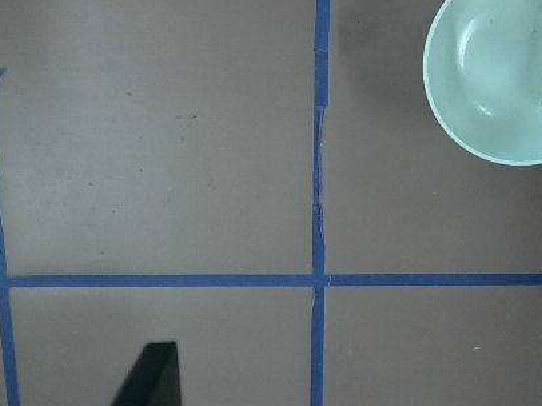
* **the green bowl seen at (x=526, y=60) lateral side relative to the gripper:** right
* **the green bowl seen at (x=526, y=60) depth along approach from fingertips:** 30 cm
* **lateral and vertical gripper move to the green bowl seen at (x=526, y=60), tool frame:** 14 cm to the right / 7 cm up
